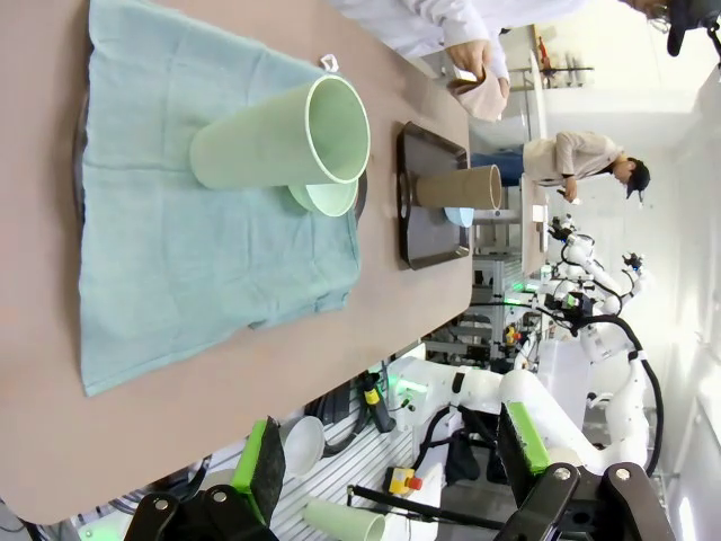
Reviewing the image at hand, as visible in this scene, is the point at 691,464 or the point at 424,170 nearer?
the point at 424,170

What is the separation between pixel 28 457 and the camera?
0.231 meters

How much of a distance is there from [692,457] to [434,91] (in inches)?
178.98

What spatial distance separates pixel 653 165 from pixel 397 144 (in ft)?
14.117

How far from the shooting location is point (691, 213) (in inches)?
127.61

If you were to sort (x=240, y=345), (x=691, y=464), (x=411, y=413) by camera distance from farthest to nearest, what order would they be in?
1. (x=691, y=464)
2. (x=411, y=413)
3. (x=240, y=345)

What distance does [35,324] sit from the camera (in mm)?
248

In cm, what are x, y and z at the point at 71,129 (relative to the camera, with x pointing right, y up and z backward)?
(-23.7, 12.1, -26.1)

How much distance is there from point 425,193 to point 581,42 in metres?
4.125

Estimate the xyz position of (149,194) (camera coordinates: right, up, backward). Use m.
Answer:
(-0.190, 0.074, -0.331)

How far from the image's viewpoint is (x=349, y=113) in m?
0.333

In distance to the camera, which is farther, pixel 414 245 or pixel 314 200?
pixel 414 245

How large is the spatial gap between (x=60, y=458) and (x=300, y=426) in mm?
450

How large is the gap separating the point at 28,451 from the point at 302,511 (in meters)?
0.668

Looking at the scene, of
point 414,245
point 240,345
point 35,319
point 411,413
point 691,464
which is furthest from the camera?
point 691,464

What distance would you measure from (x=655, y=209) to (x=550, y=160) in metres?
2.492

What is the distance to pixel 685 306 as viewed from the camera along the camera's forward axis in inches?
134.24

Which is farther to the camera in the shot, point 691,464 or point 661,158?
point 661,158

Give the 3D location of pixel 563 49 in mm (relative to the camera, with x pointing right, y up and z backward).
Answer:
(2185, 2443, -3530)

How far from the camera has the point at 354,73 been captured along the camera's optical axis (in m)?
0.611

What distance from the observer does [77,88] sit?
0.258m

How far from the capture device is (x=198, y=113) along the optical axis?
368 millimetres

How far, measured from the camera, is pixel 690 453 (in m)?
3.010
